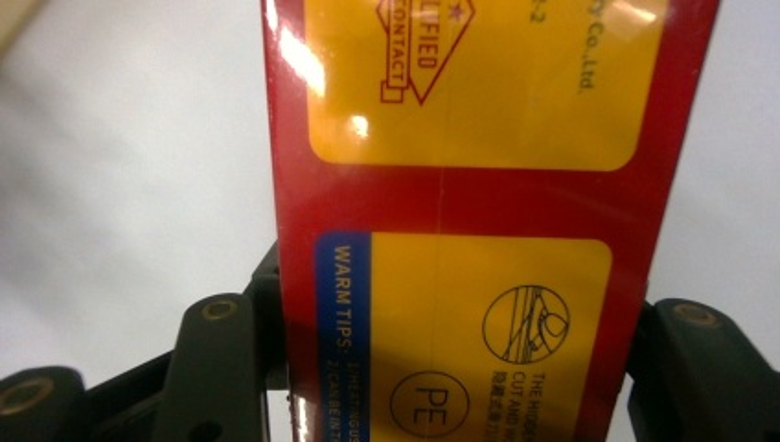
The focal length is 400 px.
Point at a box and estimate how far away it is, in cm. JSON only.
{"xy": [460, 185], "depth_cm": 6.1}
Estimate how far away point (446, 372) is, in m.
0.073
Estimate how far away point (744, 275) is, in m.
0.195
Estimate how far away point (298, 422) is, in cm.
7.8
